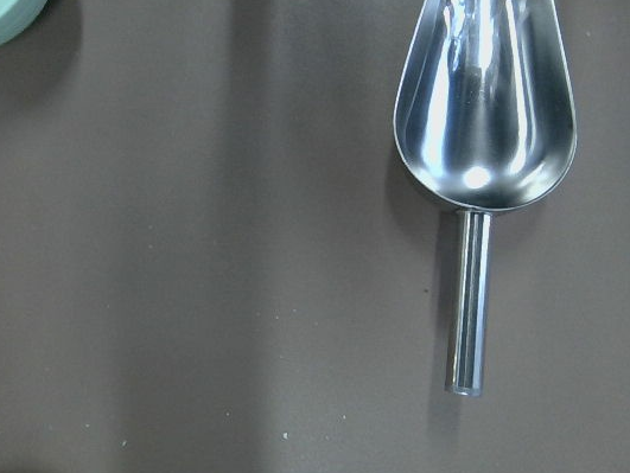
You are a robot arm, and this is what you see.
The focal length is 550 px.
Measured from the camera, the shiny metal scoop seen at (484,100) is 12.4 inches away.
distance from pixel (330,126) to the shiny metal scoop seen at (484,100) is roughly 3.5 inches
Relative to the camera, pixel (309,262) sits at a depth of 13.0 inches.
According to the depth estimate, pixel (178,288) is 13.0 inches from the camera.
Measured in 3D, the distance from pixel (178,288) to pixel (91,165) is 3.6 inches.
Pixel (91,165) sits 13.1 inches from the camera.
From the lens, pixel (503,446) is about 12.8 inches away.
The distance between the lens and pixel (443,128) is 12.3 inches.
